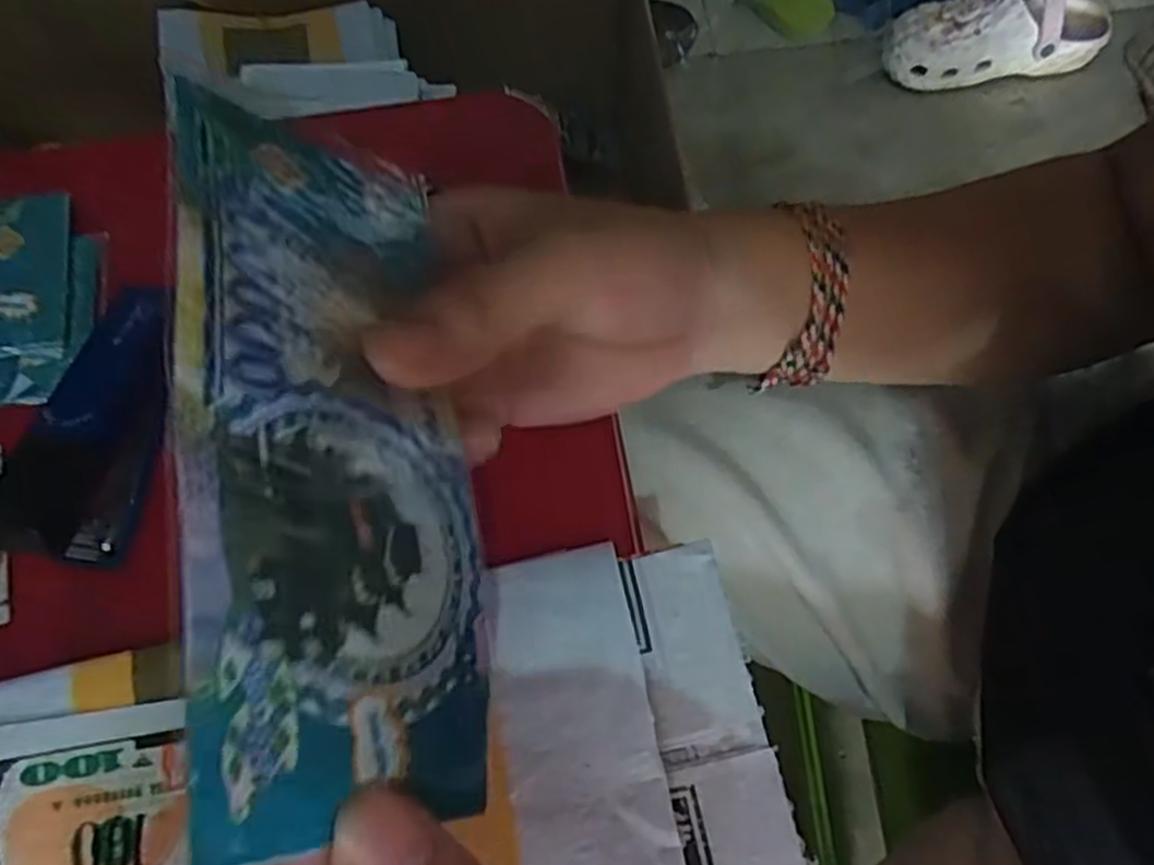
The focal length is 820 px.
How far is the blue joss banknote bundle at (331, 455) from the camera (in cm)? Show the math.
Edges: (200, 81), (241, 864)
True size ≈ 15.5 cm
Size in the image = √((241 − 200)² + (864 − 81)²) = 784 px
Depth = focal length × true size / size in the image = 820 × 15.5 / 784 = 16.2 cm
